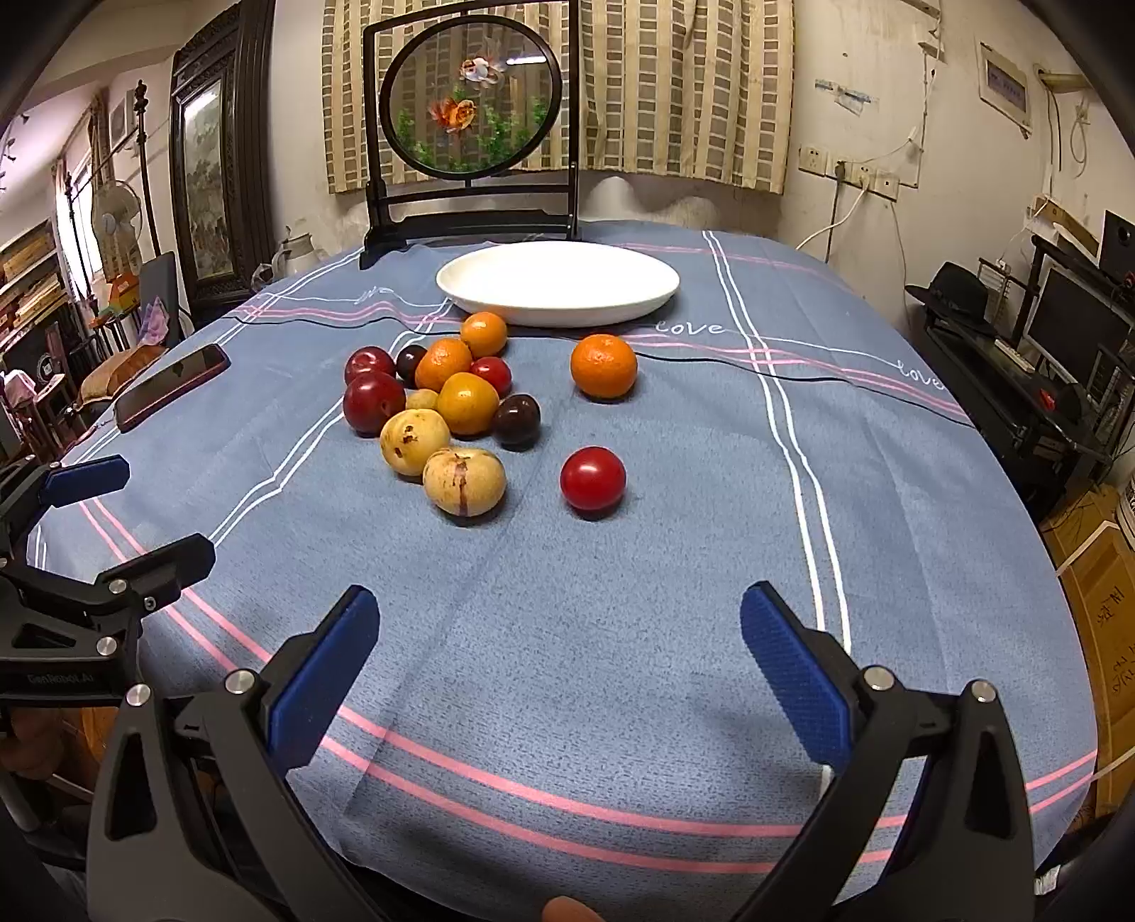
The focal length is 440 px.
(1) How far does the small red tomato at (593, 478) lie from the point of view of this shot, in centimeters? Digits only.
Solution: 20.3
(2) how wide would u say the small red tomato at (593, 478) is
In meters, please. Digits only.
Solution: 0.031
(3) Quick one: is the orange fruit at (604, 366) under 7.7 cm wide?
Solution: yes
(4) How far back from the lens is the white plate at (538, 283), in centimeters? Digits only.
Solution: 46.9
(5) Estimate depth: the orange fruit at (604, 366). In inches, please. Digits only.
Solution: 10.9
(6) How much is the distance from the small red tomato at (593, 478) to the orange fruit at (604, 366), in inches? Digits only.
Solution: 4.0
